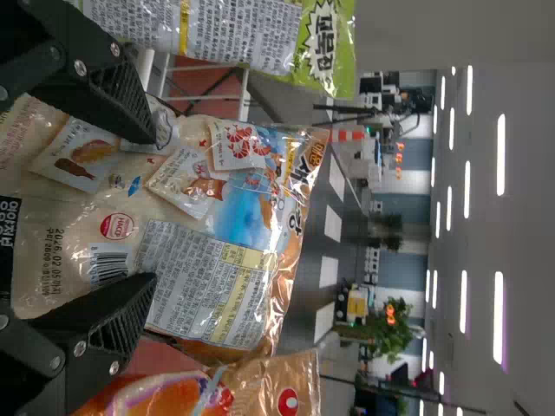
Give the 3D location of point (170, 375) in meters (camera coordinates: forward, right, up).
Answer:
(0.173, -0.057, -0.087)

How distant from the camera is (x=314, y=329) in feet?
16.709

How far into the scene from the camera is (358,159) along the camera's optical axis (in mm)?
6320

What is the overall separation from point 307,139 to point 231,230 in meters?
0.068

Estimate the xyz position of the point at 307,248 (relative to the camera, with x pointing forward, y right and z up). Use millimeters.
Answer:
(4469, 339, -553)

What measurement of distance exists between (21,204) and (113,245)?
1.60 inches

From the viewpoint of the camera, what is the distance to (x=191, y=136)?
0.570 ft

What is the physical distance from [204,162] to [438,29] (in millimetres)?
1934

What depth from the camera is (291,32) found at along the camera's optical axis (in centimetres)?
23.3

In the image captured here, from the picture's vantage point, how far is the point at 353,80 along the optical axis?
0.281m

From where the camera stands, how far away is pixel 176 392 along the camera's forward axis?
170 millimetres

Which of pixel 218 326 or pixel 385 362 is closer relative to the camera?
pixel 218 326

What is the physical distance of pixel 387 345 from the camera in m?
6.189

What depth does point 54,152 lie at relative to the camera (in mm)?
156

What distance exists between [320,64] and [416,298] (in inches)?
293.67

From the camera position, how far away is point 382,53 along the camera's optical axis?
1.938 metres

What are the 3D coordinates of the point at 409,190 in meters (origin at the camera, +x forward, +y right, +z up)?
(7.280, 2.737, 0.338)

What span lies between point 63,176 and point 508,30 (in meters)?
2.076

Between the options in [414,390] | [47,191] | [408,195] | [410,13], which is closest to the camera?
[47,191]

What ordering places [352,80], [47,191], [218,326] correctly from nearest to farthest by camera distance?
1. [47,191]
2. [218,326]
3. [352,80]

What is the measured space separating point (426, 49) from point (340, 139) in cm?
209.6

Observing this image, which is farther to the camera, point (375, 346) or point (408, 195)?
point (408, 195)

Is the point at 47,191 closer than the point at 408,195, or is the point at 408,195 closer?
the point at 47,191
